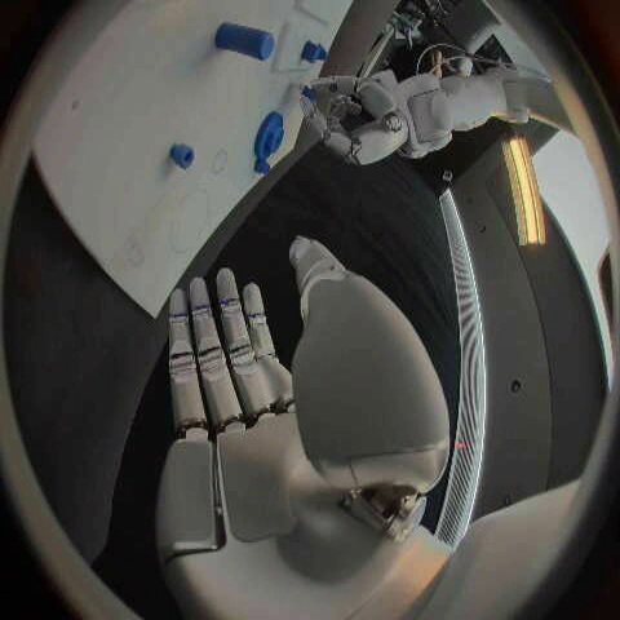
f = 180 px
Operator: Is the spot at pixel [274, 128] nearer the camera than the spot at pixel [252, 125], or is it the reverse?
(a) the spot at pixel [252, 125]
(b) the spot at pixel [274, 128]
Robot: (a)
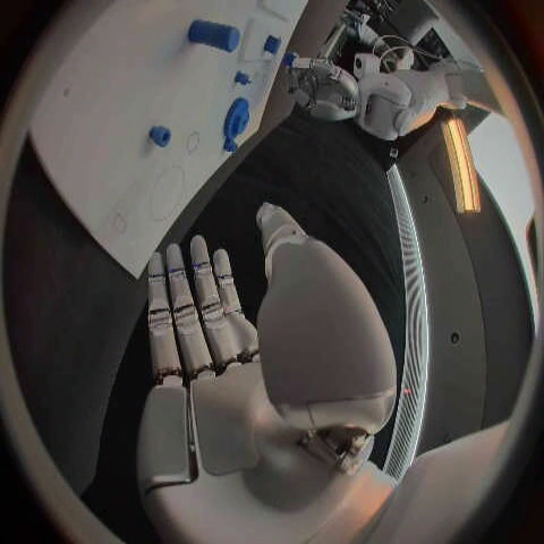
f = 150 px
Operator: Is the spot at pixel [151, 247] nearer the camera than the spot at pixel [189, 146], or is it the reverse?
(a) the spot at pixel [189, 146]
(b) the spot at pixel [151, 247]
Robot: (a)
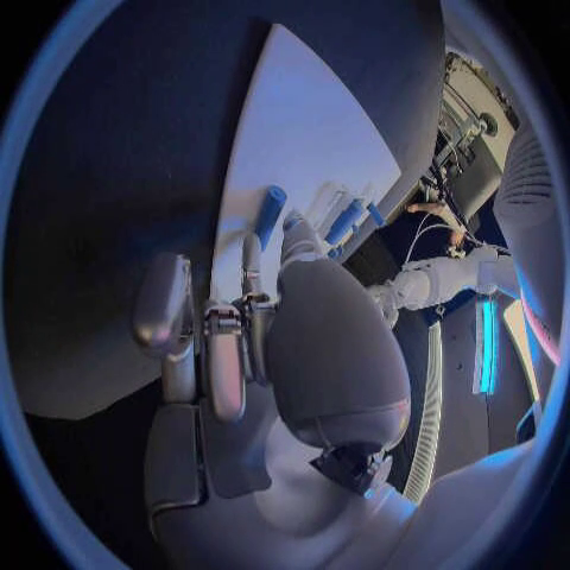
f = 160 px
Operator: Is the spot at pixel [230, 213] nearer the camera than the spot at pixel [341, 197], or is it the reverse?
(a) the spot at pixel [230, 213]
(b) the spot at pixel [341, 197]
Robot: (a)
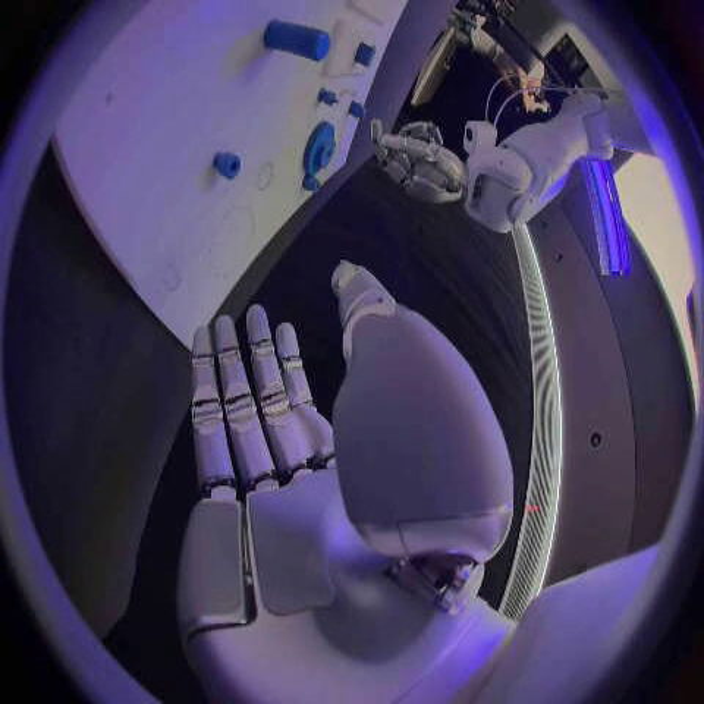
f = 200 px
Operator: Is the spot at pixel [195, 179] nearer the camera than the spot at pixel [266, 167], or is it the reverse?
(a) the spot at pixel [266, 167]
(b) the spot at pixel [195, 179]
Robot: (b)
